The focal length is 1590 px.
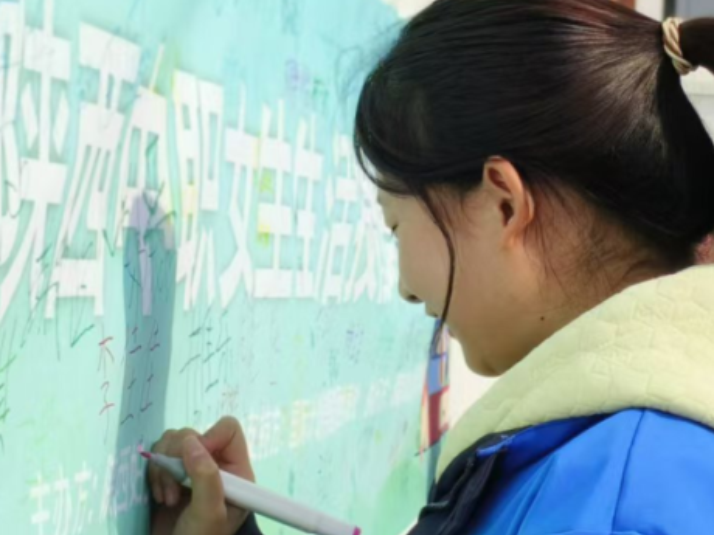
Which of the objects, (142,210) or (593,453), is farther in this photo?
(142,210)

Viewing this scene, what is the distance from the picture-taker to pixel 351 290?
6.41 feet

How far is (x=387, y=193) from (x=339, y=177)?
30.5 inches

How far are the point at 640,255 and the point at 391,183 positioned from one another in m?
0.17

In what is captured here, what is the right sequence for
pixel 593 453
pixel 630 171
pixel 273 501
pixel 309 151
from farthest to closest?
pixel 309 151 → pixel 273 501 → pixel 630 171 → pixel 593 453

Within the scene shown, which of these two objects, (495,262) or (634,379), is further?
(495,262)

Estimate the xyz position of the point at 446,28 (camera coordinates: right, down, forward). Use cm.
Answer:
(6, -16, 103)

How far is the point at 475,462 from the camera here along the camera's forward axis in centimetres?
91

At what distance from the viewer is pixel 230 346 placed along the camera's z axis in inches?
57.4

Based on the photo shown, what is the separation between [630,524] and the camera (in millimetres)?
783

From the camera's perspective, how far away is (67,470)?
3.63 feet

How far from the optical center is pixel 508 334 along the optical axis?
1.05 meters

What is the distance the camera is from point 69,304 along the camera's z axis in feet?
3.54

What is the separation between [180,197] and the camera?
1.28m

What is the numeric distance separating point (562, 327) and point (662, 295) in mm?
88

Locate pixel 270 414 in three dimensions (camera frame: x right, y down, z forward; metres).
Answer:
(-0.08, 0.15, 1.59)

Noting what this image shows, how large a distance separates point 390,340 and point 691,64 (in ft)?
4.03

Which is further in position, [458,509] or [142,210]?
[142,210]

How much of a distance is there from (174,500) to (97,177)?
13.0 inches

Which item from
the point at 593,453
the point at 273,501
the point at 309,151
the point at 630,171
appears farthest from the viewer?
the point at 309,151

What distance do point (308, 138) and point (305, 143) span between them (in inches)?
0.6

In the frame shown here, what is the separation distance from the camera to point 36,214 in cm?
102

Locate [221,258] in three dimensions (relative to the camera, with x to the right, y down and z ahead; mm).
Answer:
(-118, -8, 1404)
